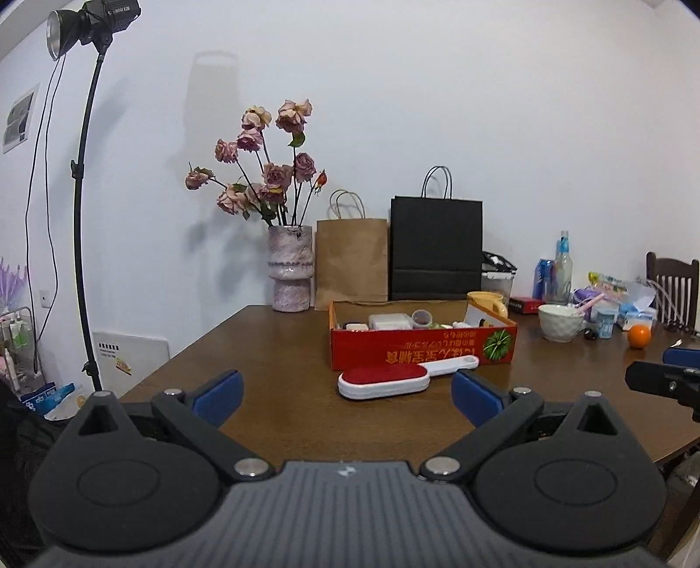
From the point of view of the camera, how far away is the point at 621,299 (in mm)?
780

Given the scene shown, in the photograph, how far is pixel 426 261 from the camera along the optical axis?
0.860 meters

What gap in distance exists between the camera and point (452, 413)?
0.378 m

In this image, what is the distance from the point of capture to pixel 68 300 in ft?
3.458

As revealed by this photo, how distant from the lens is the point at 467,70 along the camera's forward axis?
2.780ft

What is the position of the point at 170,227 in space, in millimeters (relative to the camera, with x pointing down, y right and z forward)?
(-220, -609, 987)

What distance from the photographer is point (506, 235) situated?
0.942 meters

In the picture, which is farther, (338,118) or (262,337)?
(338,118)

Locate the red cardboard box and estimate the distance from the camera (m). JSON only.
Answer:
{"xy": [420, 350], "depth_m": 0.512}

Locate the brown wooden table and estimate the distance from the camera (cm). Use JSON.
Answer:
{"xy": [271, 350], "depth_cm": 60.2}

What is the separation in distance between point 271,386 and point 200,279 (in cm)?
70.2

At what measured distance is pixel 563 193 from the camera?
0.901m

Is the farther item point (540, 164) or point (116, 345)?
point (116, 345)

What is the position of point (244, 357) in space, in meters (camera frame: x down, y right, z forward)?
(0.119, -0.187, 0.561)

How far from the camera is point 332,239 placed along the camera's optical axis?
36.54 inches

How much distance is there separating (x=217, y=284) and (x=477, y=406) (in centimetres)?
102.4

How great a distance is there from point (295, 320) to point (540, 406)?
29.78 inches

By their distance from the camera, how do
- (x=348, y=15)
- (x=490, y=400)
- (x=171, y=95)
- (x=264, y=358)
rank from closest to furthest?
(x=490, y=400), (x=264, y=358), (x=348, y=15), (x=171, y=95)

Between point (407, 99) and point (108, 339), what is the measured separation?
4.677 feet

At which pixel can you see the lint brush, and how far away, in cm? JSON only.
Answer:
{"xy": [384, 381], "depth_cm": 42.0}
